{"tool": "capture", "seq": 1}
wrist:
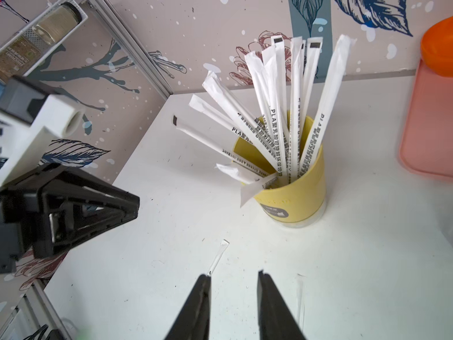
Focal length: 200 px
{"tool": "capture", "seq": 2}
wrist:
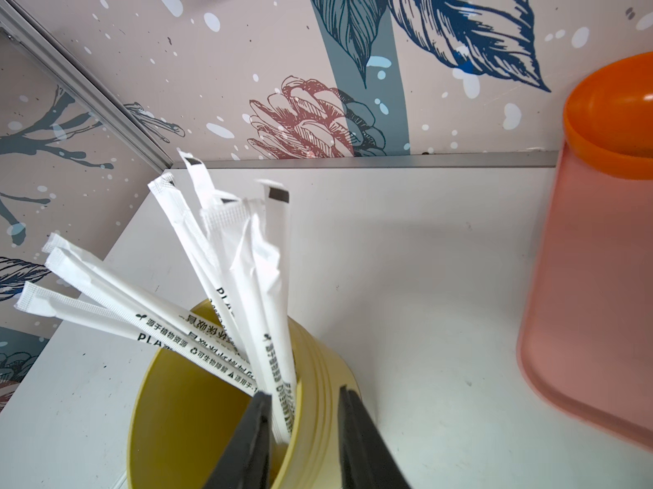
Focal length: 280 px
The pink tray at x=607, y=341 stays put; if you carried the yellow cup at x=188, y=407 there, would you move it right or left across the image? Right
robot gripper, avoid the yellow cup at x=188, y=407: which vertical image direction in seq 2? Up
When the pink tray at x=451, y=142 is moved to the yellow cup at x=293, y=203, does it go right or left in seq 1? Left
